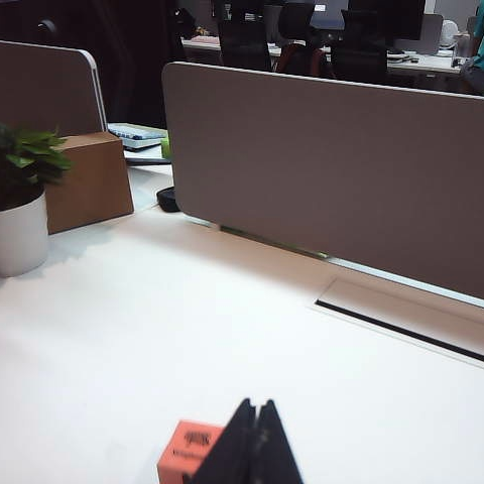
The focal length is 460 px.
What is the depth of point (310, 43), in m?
2.27
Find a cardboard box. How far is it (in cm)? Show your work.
Location: (90, 183)
Edges: (77, 135), (92, 223)
Span in pixels = sqrt((92 - 77)**2 + (223 - 135)**2) = 89 px
Real span ~ 18.9 cm
Depth = focal length * real span / span in pixels = 460 * 18.9 / 89 = 97.7 cm
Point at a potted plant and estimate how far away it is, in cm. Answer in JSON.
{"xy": [8, 202], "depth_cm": 82.7}
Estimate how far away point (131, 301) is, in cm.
77.5
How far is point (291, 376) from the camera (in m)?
0.63
